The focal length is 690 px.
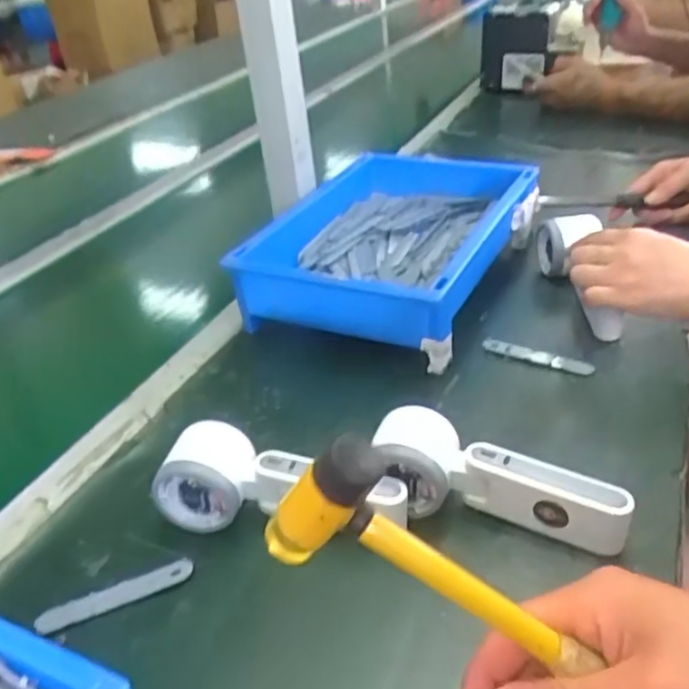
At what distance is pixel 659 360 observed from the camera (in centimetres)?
58.4

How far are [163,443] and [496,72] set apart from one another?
1.306m

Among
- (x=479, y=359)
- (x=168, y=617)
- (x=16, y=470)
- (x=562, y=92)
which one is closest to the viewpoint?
(x=168, y=617)

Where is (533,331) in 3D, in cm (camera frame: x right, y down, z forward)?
(17.5, -1.2, 64.4)

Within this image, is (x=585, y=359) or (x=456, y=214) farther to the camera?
(x=456, y=214)

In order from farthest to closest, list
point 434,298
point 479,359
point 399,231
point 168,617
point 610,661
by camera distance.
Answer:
point 399,231
point 479,359
point 434,298
point 168,617
point 610,661

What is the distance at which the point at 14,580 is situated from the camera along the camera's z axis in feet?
1.460

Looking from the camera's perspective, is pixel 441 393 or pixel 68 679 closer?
pixel 68 679

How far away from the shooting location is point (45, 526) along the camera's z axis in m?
0.488

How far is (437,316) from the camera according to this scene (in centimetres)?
56.5

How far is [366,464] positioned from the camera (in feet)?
0.853

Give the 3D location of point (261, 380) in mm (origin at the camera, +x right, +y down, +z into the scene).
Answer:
(-73, 32, 614)

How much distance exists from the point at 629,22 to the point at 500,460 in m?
1.372

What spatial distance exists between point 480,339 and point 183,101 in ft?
5.575

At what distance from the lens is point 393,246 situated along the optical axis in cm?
73.7

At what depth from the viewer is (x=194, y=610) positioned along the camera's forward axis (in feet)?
1.404

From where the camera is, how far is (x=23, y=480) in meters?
1.831

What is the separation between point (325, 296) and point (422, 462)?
203mm

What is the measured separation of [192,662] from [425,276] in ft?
1.297

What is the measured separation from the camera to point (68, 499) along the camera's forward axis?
510 mm

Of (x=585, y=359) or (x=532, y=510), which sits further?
(x=585, y=359)

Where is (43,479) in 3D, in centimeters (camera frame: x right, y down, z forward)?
(-22.9, 10.2, 52.7)

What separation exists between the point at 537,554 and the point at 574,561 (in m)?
0.022
